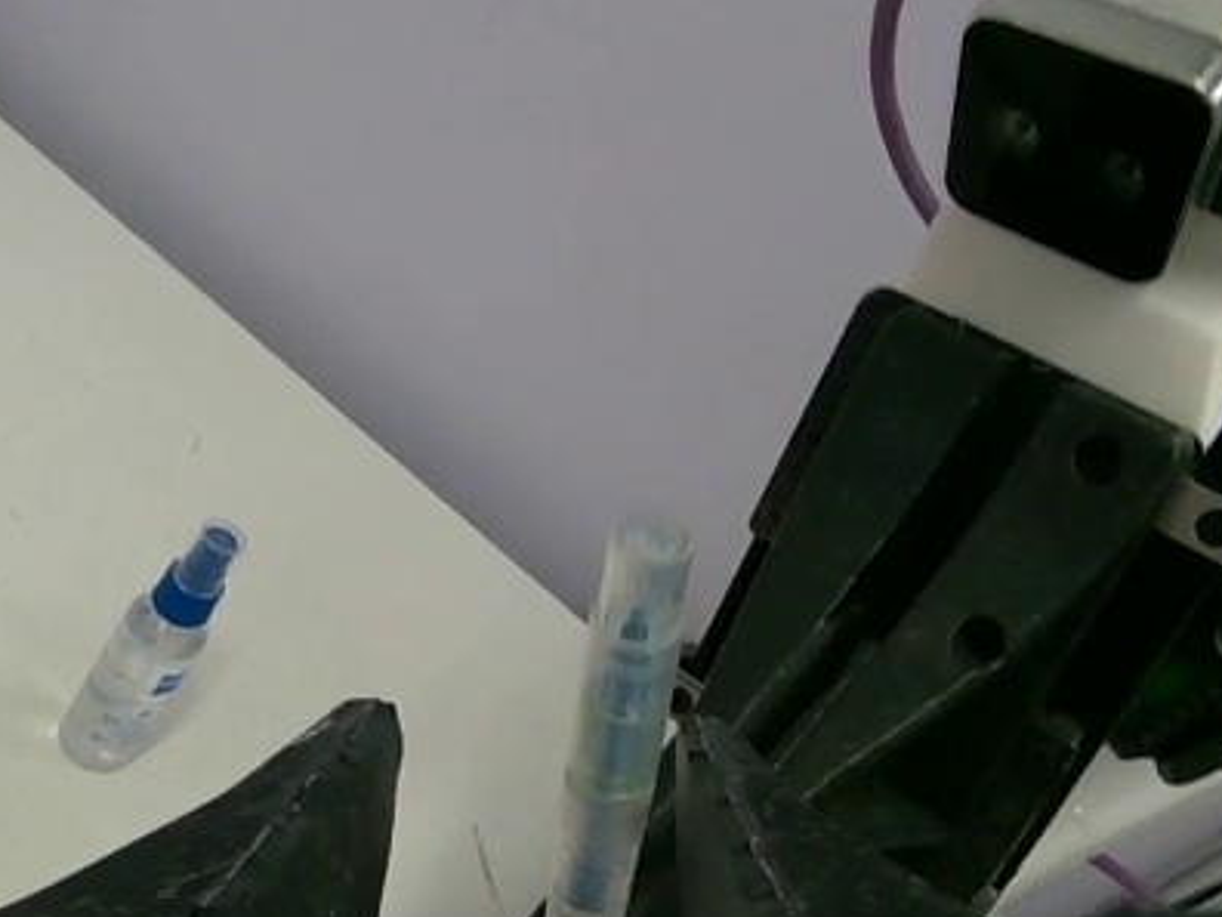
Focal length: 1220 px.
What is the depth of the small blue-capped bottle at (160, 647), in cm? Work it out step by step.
Physical span ≈ 3.0 cm
Edge pixels: (120, 625), (190, 665)
Span in pixels = √((190 − 120)² + (665 − 625)²) = 81 px
Depth = focal length × physical span / span in pixels = 1220 × 3.0 / 81 = 45.2 cm
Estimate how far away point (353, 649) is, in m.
0.635
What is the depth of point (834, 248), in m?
0.682
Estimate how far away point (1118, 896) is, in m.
0.798
